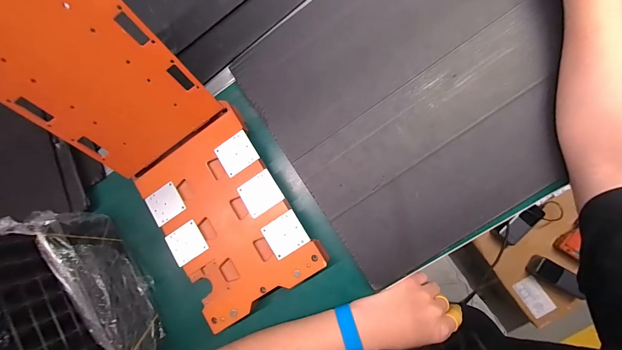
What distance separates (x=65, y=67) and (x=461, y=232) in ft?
1.507

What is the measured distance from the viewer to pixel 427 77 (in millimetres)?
349

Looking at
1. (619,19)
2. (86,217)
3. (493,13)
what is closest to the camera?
(619,19)

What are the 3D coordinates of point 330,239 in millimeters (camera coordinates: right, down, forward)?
(26, 84, 362)

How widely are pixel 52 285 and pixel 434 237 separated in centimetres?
43.7

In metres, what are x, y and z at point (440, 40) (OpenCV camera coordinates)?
(0.163, -0.169, 0.347)

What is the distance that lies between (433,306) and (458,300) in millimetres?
207

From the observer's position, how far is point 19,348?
278 mm

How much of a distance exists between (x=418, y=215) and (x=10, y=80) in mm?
451

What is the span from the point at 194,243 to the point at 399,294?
266mm

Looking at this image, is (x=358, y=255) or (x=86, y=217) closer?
(x=358, y=255)

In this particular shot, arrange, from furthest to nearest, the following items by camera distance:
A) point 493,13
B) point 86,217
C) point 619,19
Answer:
point 86,217, point 493,13, point 619,19

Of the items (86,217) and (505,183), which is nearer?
(505,183)

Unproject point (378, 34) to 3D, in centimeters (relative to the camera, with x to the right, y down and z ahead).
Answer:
(8.7, -18.3, 35.8)

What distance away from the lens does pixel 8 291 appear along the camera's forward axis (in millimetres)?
277

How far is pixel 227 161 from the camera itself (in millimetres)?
354

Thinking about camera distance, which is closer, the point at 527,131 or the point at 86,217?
the point at 527,131

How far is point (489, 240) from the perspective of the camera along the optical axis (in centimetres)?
80.1

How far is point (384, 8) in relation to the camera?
35.9cm

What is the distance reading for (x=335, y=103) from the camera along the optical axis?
0.364 m

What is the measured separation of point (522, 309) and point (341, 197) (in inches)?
30.64

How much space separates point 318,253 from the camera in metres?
0.329

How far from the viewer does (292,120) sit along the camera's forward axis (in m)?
0.373
